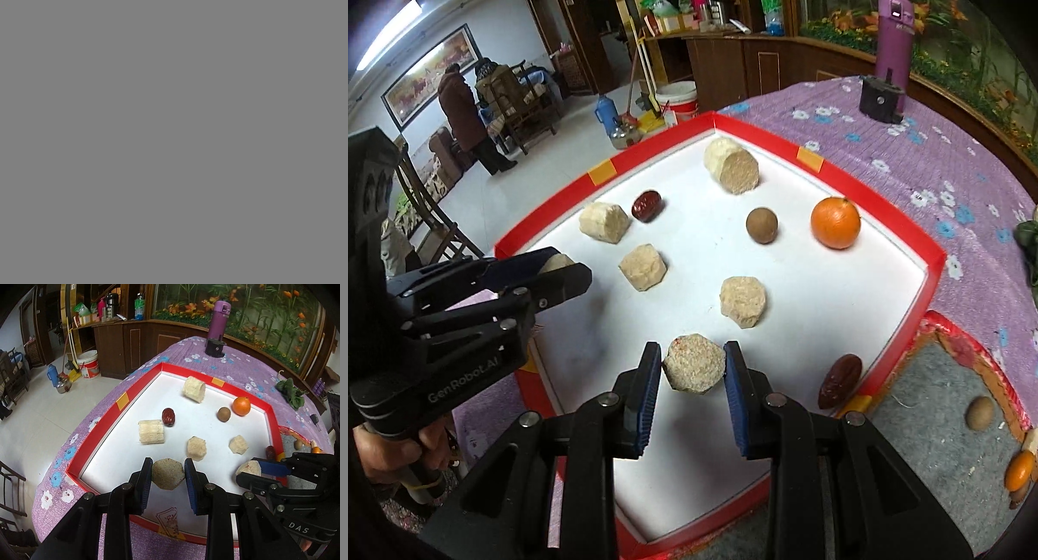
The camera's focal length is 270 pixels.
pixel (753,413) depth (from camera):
2.9 inches
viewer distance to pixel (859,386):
4.3 inches
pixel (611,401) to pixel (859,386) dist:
4.7 inches
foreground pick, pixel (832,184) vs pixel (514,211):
pixel (832,184)
